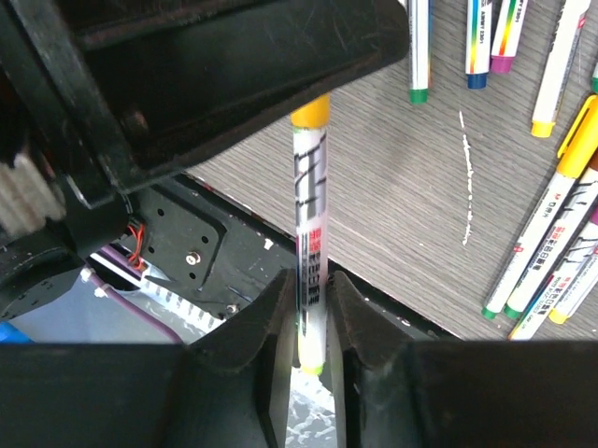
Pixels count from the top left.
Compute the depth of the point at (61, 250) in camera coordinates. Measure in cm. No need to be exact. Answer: Its depth is about 24 cm.
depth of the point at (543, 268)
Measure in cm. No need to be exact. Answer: Maybe 22 cm.
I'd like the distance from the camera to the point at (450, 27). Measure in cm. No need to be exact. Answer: 19 cm or so.
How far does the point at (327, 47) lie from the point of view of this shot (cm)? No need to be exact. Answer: 9 cm or so.
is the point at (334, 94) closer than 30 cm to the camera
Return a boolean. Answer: True
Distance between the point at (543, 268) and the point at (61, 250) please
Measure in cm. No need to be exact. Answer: Close to 27 cm.
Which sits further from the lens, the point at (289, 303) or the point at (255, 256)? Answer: I think the point at (255, 256).
